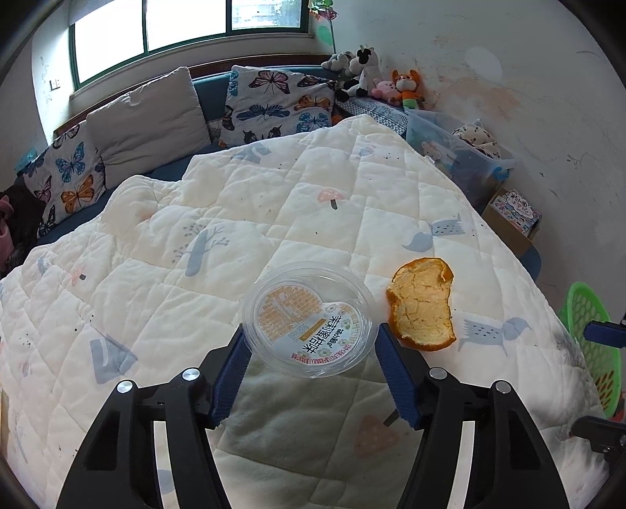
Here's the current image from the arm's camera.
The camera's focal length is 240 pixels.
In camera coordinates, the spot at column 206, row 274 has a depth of 16.8 cm.
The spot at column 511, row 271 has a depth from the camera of 18.3 cm.
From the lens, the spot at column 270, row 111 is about 100.7 cm away.
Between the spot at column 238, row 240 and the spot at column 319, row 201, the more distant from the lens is the spot at column 319, row 201.
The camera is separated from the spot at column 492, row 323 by 14.9 cm.
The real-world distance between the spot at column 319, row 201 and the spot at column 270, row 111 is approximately 107.8 cm.
